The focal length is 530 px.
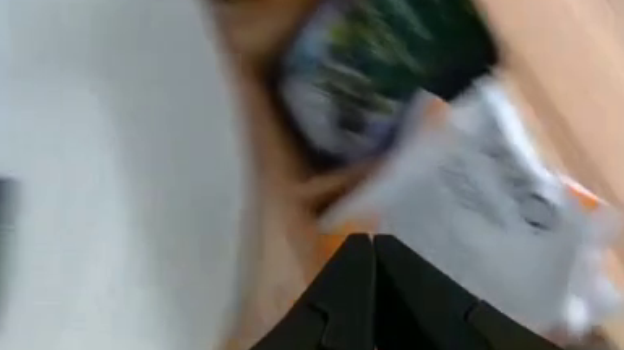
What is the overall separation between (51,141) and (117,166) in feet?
0.117

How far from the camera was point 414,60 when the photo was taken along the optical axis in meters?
0.185

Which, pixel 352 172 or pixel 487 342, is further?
pixel 352 172

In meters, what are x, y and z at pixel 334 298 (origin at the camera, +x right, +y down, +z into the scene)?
(0.003, 0.017, 0.074)

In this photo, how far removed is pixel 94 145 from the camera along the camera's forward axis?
0.785 feet

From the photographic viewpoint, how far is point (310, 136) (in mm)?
208

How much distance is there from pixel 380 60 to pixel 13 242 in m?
0.174

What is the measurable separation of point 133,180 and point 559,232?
17.3 cm

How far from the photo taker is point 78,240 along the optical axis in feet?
0.741

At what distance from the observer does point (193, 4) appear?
0.257 m

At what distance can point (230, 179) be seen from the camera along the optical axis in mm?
227

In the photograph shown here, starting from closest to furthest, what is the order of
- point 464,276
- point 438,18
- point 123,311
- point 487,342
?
1. point 487,342
2. point 464,276
3. point 438,18
4. point 123,311

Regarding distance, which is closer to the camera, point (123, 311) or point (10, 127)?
point (123, 311)

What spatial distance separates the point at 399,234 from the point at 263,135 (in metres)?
0.091

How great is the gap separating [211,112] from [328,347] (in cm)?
18.9

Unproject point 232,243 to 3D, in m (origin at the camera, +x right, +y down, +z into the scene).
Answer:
(-0.033, 0.029, 0.219)

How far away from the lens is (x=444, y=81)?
181mm

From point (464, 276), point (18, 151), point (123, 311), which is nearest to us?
point (464, 276)

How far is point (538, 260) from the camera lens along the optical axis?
146 millimetres

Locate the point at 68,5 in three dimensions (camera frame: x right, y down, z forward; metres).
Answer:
(-0.123, -0.086, 0.264)

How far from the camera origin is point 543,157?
0.721ft

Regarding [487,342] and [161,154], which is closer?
[487,342]
